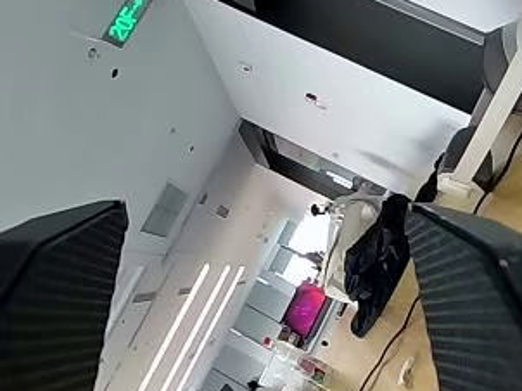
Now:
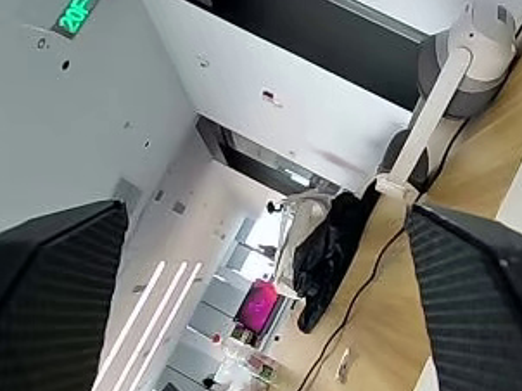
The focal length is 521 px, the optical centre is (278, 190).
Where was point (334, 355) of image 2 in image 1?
[395, 359]
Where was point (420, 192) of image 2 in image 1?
[486, 192]
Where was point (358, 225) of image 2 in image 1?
hidden
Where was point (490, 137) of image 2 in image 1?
out of view
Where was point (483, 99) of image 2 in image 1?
out of view
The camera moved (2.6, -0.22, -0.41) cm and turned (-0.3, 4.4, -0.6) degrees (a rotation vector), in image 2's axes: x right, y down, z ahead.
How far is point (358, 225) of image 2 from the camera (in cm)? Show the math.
Same point in image 1: hidden, so can't triangulate
Estimated depth ≈ 122.1 cm
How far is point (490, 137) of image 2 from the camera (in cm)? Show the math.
Same point in image 1: out of view, so can't triangulate
Estimated depth ≈ 57.9 cm
